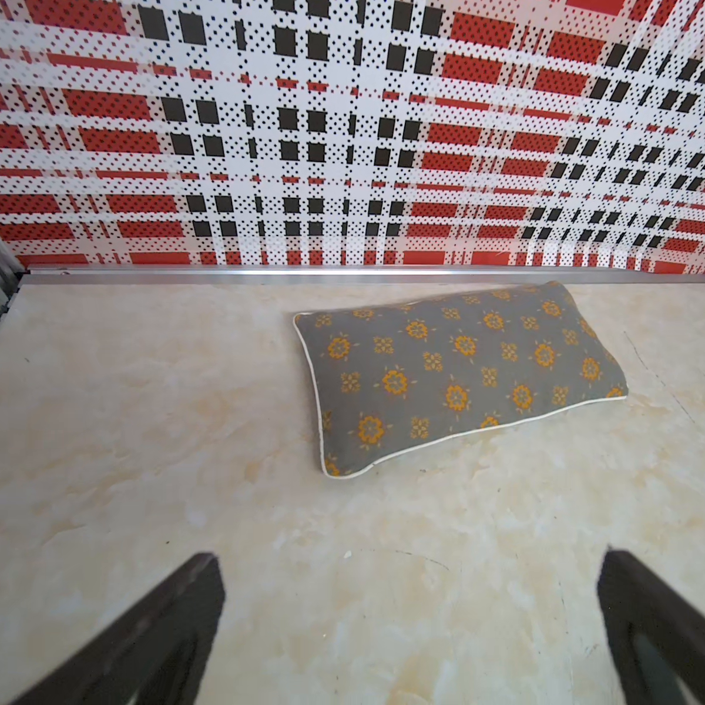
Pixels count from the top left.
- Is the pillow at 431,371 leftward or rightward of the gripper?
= right
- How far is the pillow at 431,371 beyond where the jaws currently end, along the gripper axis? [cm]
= 27.8
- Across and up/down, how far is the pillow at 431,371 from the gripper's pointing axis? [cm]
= 2.3 to the right; 10.7 down
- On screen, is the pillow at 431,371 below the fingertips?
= no
